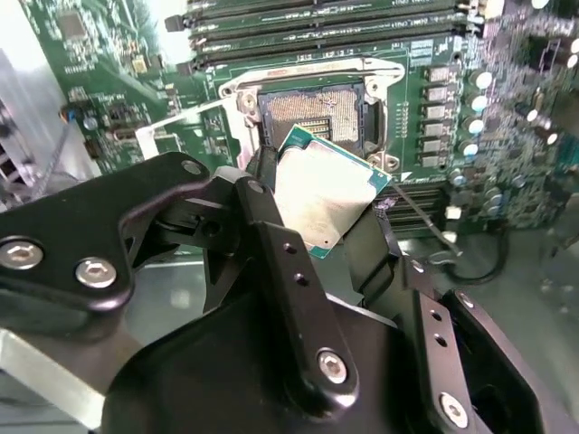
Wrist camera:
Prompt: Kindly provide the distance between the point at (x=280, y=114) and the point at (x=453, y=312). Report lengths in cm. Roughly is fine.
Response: 14 centimeters

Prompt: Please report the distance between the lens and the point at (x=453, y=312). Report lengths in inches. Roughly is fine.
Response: 4 inches

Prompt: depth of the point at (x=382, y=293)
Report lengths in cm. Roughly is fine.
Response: 12 centimeters

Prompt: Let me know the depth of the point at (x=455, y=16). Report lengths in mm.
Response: 174 millimeters

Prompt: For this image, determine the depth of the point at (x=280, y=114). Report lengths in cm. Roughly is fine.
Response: 21 centimeters

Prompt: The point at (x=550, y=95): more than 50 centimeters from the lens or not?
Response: no

